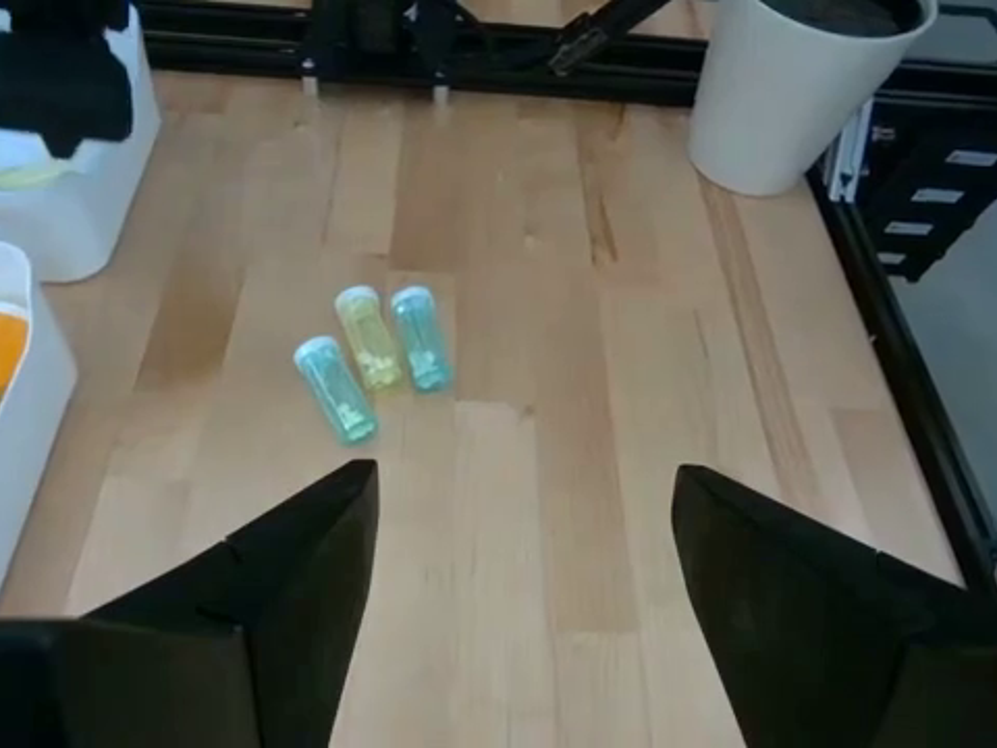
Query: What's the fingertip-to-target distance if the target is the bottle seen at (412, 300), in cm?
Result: about 31.1 cm
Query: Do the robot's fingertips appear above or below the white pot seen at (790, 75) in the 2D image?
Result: below
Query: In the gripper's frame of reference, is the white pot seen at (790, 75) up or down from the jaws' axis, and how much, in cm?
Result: up: 9.4 cm
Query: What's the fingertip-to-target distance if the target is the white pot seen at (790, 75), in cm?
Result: about 44.1 cm
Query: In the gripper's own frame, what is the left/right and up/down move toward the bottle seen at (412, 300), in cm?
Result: left: 4.5 cm, then down: 3.8 cm
